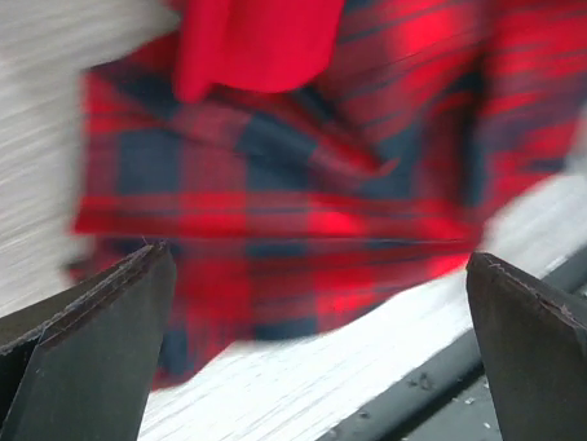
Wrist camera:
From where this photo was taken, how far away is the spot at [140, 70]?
Approximately 34.5 cm.

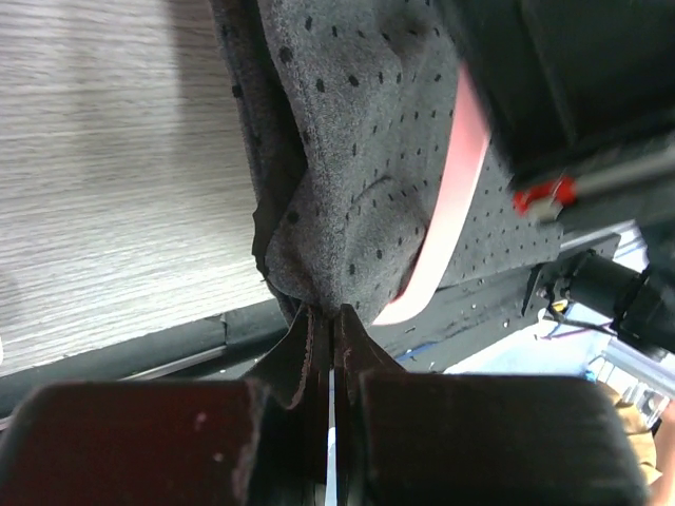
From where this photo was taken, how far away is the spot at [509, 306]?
Approximately 45.0 cm.

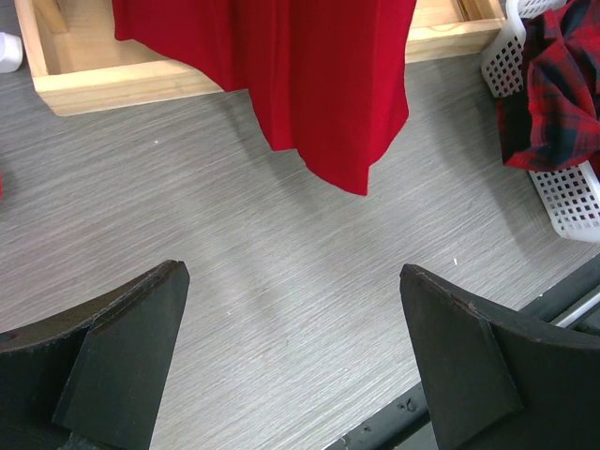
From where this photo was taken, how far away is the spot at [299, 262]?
Approximately 41.6 cm.

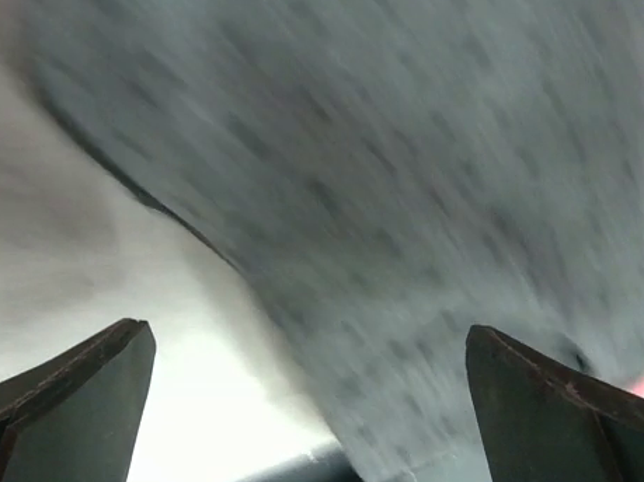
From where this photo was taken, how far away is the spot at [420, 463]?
Approximately 27.5 cm.

